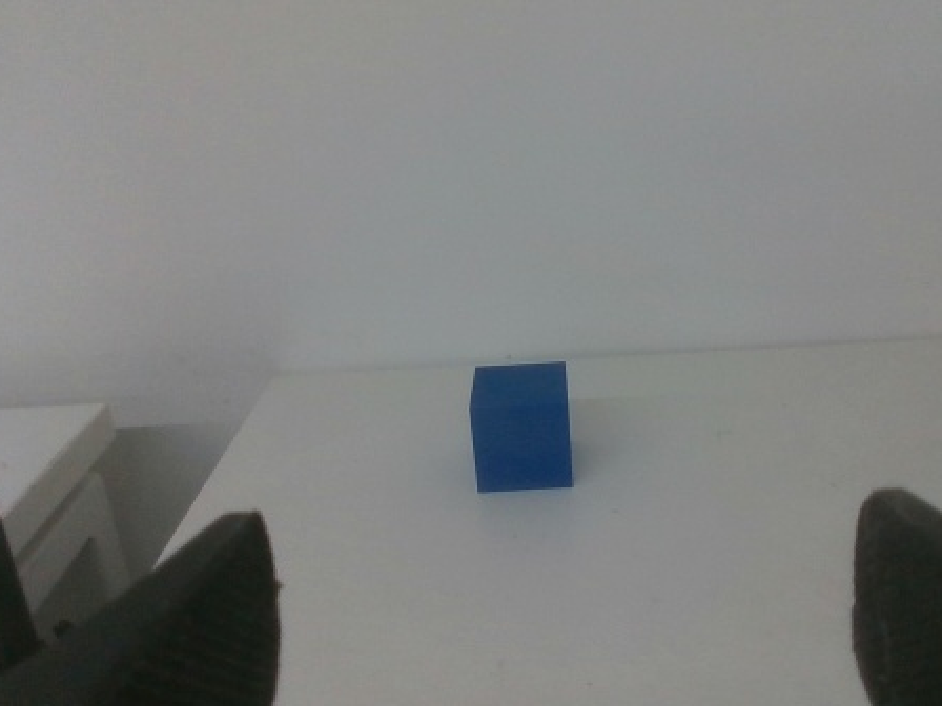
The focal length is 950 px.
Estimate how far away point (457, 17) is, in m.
0.576
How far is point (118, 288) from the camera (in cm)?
64.9
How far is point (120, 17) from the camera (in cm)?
57.9
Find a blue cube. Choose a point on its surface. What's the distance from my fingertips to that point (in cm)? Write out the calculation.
Where the fingertips would meet: pixel (573, 576), depth ≈ 11.9 cm
Blue cube: pixel (524, 427), depth ≈ 49.4 cm
Forward = object depth - fingertip depth = 49.4 - 11.9 = 37.5 cm
Right of the fingertips ≈ -1.3 cm
Down from the fingertips ≈ 2.1 cm
Straight-line distance = √(forward² + right² + down²) = √(37.5² + (-1.3)² + 2.1²) = 37.6 cm
